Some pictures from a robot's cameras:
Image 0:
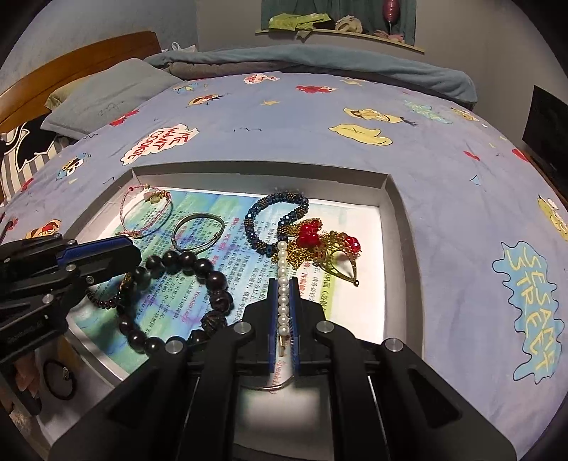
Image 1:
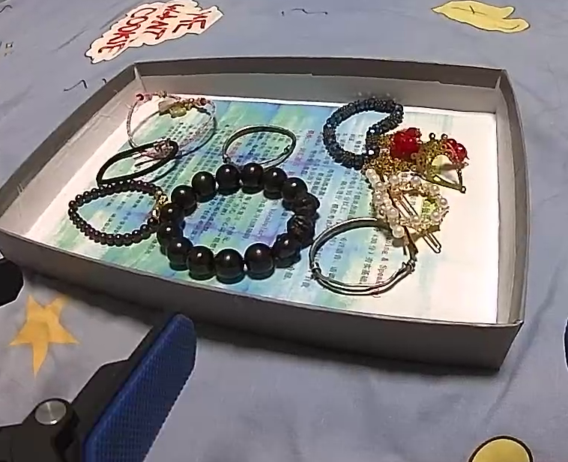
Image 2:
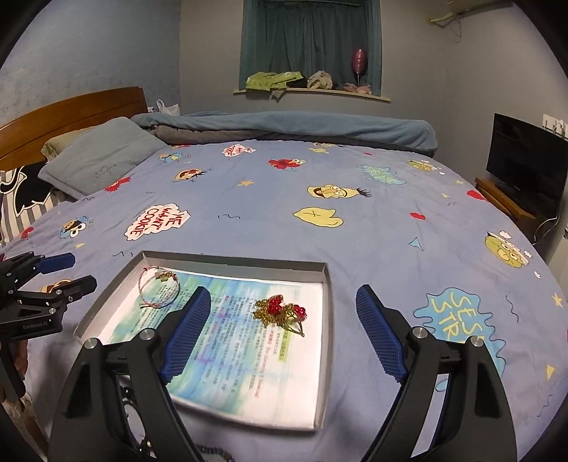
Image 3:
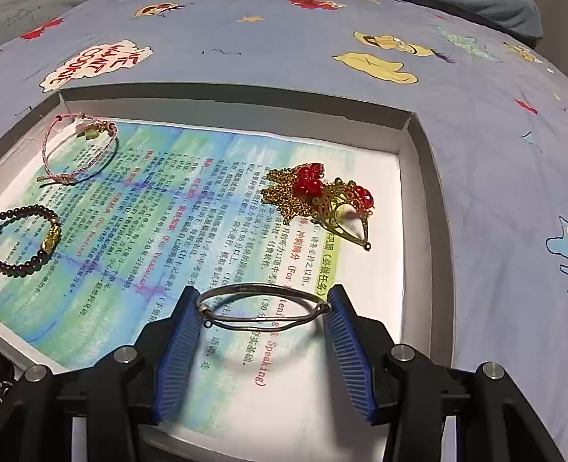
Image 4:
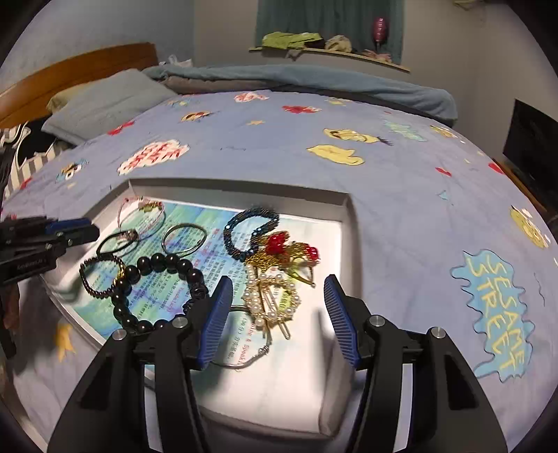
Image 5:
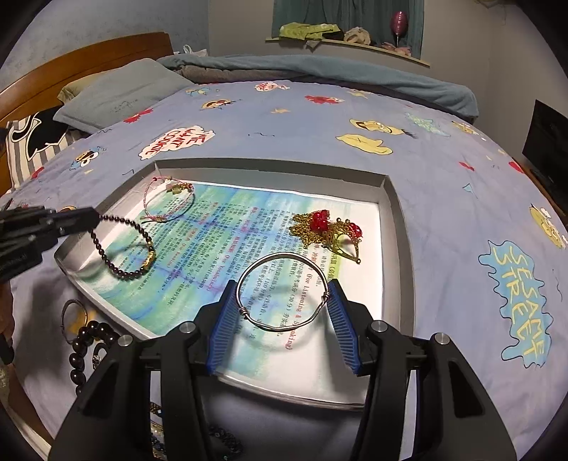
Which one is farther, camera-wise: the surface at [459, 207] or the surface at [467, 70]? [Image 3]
The surface at [467, 70] is the more distant one.

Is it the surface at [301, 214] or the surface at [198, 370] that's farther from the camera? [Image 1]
The surface at [301, 214] is the farther one.

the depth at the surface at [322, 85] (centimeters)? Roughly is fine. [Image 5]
85 cm from the camera.

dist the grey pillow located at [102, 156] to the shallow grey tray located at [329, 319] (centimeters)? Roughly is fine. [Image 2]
Close to 110 cm.

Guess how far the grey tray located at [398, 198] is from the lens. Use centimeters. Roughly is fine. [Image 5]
The camera is 16 cm from the grey tray located at [398, 198].

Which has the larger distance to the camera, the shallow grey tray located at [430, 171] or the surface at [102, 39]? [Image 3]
I'd go with the surface at [102, 39].

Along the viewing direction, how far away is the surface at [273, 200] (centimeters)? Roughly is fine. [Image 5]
Somewhere near 22 cm.

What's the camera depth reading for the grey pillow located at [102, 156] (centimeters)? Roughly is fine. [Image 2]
The camera is 71 cm from the grey pillow located at [102, 156].

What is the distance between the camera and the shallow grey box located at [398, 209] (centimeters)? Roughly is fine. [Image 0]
Roughly 14 cm from the viewpoint.

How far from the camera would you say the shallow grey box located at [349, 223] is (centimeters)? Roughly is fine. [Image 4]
About 18 cm from the camera.

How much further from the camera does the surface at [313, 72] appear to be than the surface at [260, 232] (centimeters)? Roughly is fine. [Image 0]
The surface at [313, 72] is farther by 65 cm.

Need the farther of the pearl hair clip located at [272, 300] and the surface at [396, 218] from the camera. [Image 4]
The surface at [396, 218], I'd say.

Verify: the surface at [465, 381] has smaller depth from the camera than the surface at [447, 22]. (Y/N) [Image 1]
Y

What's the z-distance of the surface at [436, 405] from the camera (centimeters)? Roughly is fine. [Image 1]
It's about 16 cm away.

